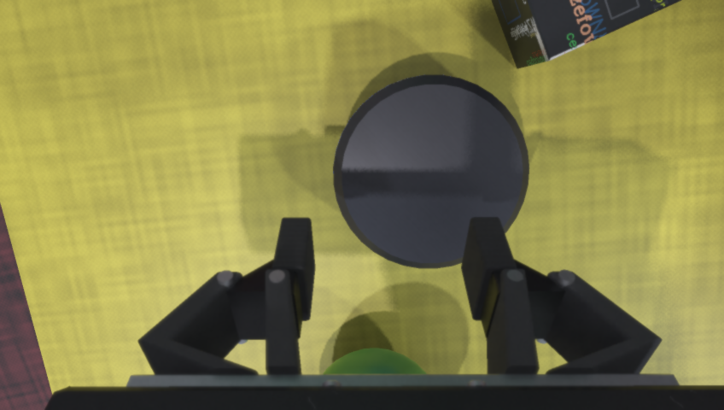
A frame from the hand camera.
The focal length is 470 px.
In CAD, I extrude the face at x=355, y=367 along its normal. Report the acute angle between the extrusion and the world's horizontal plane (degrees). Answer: 11
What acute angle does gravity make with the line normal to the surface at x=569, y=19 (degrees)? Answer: 0
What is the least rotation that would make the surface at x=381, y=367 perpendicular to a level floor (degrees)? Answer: 13
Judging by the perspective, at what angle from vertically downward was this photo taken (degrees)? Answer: 12
